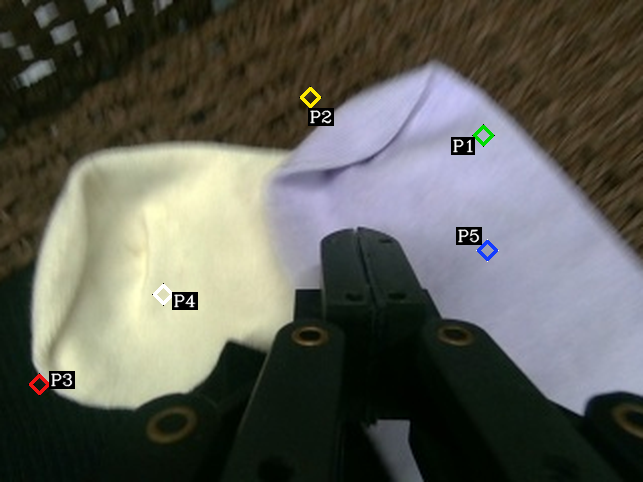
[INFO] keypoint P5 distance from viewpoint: 11.2 cm
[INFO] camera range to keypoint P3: 12.1 cm
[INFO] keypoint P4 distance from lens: 12.2 cm
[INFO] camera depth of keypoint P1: 12.3 cm
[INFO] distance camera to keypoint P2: 14.8 cm
